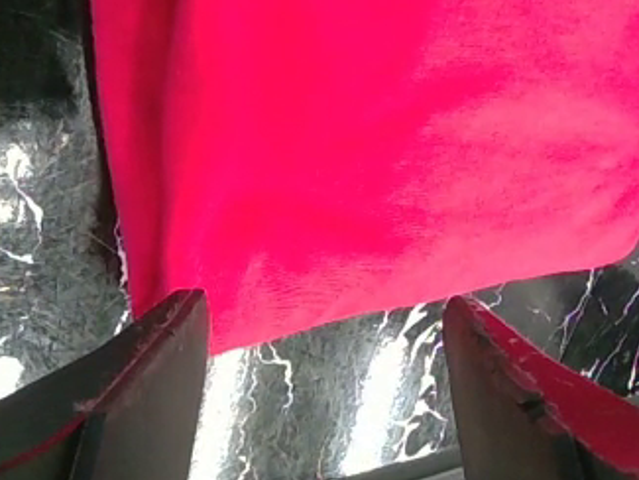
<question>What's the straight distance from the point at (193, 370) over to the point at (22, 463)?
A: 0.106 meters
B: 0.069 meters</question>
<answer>B: 0.069 meters</answer>
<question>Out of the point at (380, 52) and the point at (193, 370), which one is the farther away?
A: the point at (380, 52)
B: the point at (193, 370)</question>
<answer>A: the point at (380, 52)</answer>
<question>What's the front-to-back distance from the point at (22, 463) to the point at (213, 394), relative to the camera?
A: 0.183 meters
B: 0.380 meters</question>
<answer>A: 0.183 meters</answer>
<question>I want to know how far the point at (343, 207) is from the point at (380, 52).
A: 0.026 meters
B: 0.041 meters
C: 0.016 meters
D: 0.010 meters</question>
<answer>B: 0.041 meters</answer>
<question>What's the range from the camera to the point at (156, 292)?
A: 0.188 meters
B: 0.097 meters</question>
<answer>A: 0.188 meters</answer>
